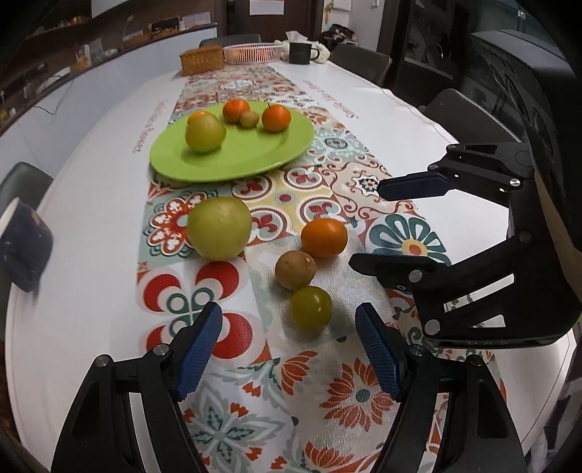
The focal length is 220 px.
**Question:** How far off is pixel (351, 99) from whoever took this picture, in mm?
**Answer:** It's roughly 410 mm from the lens.

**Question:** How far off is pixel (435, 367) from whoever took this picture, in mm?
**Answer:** It's roughly 62 mm from the lens.

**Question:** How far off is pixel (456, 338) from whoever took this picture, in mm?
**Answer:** It's roughly 65 mm from the lens.

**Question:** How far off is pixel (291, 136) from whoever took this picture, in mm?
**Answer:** It's roughly 260 mm from the lens.

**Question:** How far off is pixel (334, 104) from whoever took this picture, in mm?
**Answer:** It's roughly 377 mm from the lens.

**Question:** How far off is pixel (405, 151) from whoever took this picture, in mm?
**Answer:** It's roughly 290 mm from the lens.

